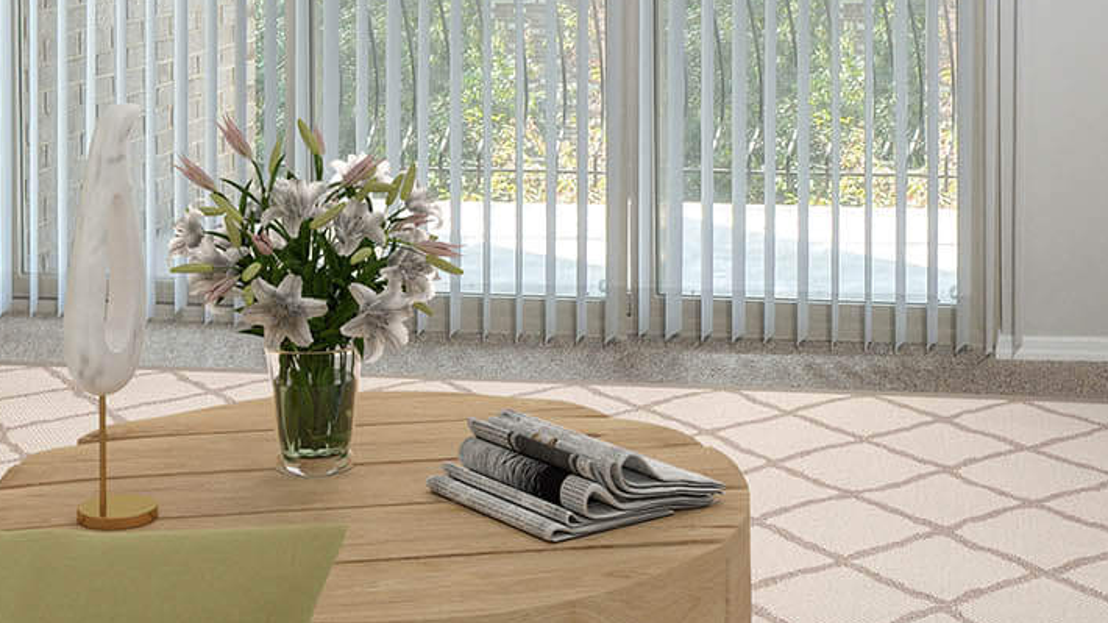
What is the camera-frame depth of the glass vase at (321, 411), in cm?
287.5
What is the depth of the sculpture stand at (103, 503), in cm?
255.3
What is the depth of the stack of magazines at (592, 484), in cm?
275.6
